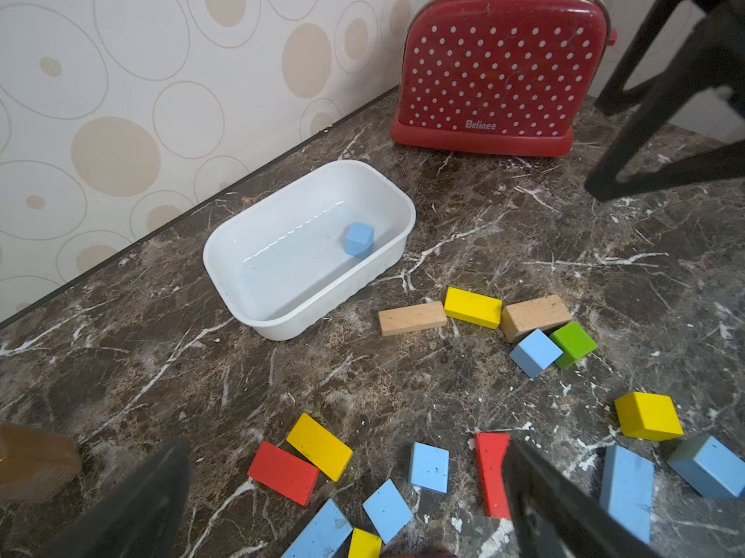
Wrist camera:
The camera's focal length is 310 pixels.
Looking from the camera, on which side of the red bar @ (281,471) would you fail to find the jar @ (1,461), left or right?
right

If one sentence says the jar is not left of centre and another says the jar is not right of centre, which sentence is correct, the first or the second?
the second

